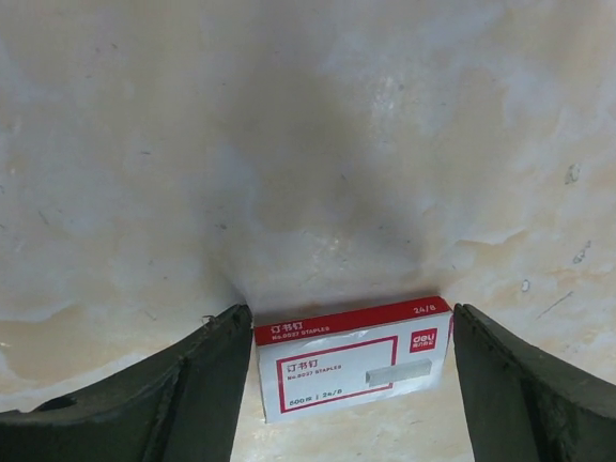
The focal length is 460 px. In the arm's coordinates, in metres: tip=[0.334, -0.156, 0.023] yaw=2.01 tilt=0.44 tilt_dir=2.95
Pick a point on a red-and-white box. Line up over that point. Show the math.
Red-and-white box: pixel (348, 358)
Going straight down, the gripper lands at: (341, 296)
Error right in the image ≈ 0.000 m
Error up in the image ≈ -0.019 m
Image right, in the arm's axes = (cos(yaw), sin(yaw)) = (cos(2.01), sin(2.01)) = (-0.425, 0.905)
Image up, in the arm's axes = (-sin(yaw), cos(yaw)) = (-0.905, -0.425)
Move = error right · image right + error up · image up = 0.000 · (-0.425, 0.905) + (-0.019) · (-0.905, -0.425) = (0.017, 0.008) m
Goal = tip + move = (0.334, -0.156) + (0.017, 0.008) = (0.351, -0.148) m
Length of the move = √(0.017² + 0.008²) = 0.019 m
Already lined up (within 0.02 m)? 0.019 < 0.02, so yes
